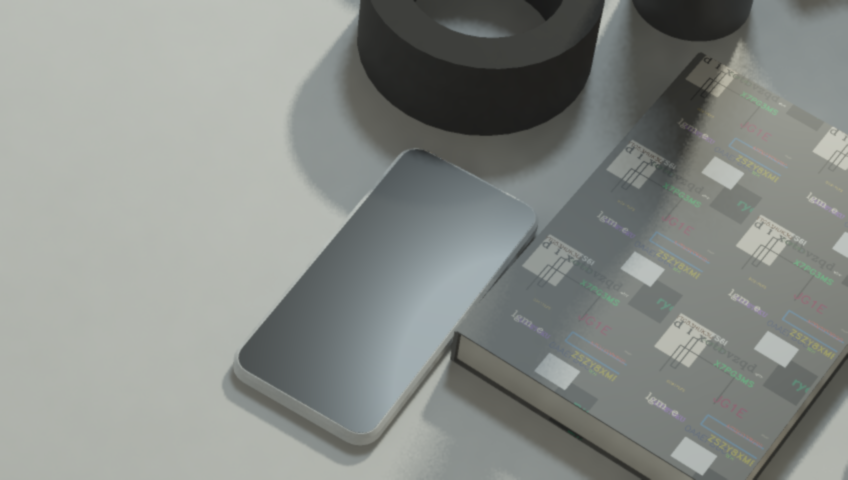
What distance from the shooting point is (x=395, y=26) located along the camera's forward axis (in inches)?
46.96

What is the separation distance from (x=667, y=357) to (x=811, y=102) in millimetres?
187

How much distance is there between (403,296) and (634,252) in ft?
0.34

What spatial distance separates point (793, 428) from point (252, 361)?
23.5cm

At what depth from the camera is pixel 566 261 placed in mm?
1153

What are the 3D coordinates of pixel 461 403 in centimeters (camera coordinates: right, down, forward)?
(1.6, 7.0, 113.1)

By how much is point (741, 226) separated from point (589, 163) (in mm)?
84

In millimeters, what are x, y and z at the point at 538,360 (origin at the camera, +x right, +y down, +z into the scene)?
(49, 51, 1120)

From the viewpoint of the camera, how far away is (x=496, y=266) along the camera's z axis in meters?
1.17

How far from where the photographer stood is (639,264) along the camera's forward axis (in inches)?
45.47

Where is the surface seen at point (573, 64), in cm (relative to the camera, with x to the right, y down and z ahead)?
(6.9, -8.0, 120.8)

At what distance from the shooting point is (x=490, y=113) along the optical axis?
1208mm

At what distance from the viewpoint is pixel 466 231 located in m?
1.18

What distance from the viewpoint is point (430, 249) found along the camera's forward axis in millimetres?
1169

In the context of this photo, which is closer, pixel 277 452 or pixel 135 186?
pixel 277 452

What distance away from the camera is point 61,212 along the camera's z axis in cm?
117.5

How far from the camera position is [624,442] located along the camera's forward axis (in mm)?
1108

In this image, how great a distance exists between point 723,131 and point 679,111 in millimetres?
22

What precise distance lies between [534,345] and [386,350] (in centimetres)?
6.4
